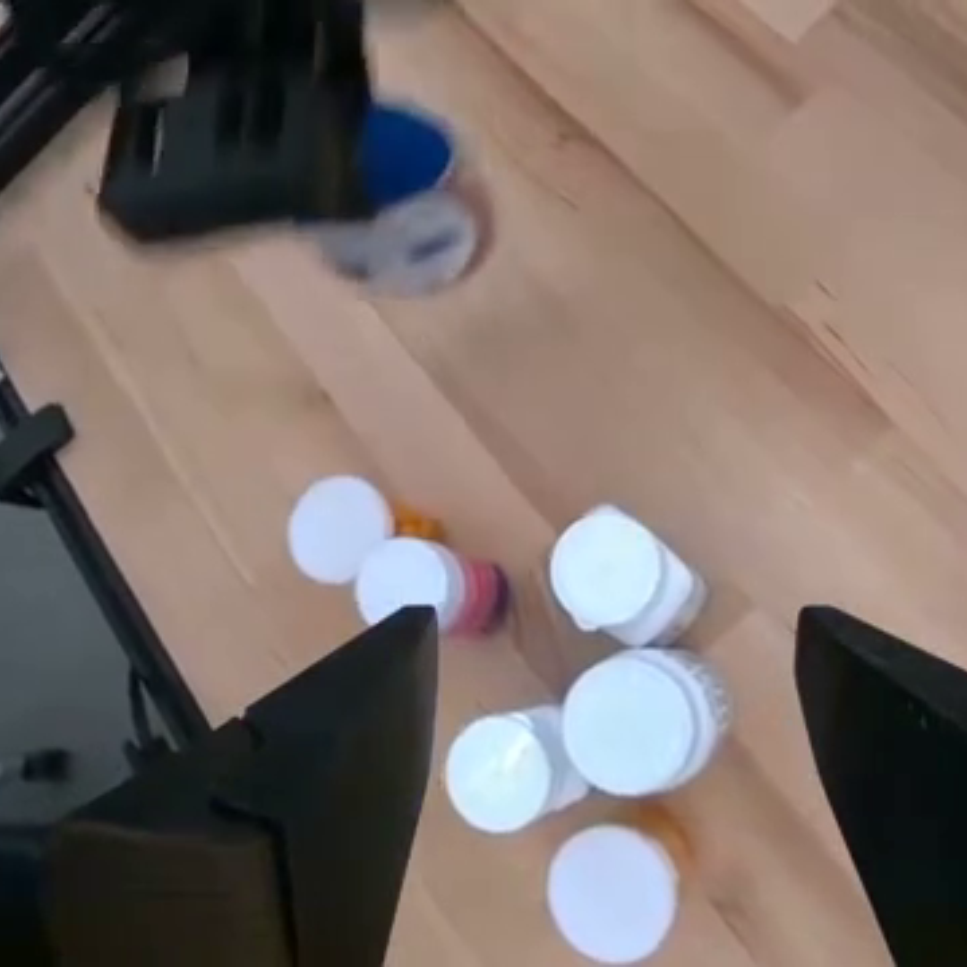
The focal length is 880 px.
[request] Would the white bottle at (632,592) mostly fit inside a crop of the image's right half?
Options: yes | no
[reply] yes
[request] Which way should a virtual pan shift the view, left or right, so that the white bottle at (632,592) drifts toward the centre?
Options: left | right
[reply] right
